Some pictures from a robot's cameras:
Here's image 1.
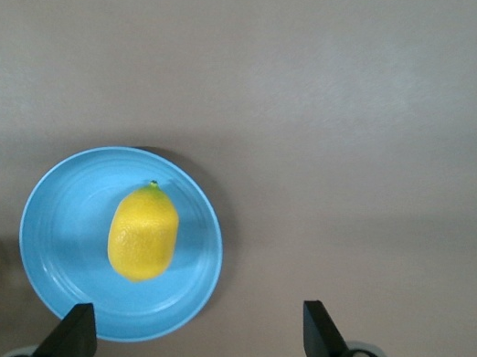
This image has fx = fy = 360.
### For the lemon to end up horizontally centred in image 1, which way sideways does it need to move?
right

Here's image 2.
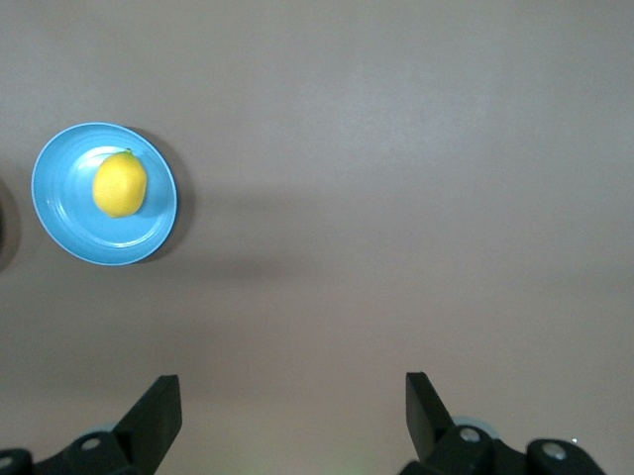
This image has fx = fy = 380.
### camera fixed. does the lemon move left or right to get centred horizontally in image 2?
right

